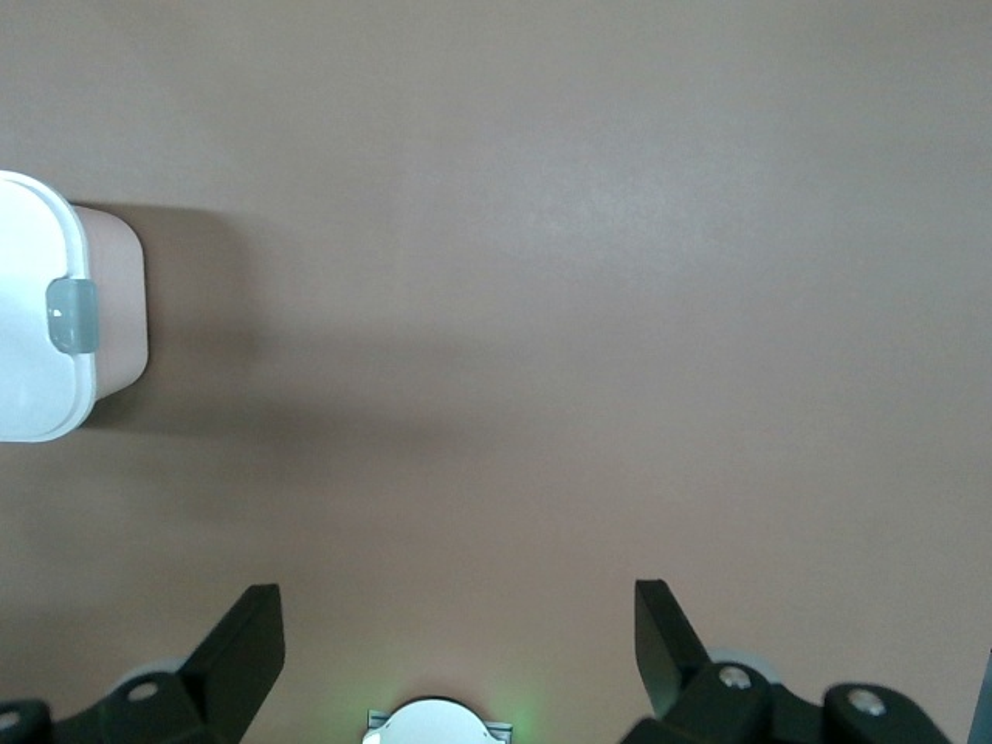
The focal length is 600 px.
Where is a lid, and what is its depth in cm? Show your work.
Pixel: (47, 287)
Endpoints: (48, 188), (48, 439)
Size in the image = 439 − 188 = 251 px
Actual size ≈ 22.5 cm
Distance from the camera = focal length × actual size ÷ size in the image = 600 × 22.5 ÷ 251 = 53.8 cm
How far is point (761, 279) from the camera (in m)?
0.659
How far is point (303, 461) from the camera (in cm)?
70.8
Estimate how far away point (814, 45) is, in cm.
61.2
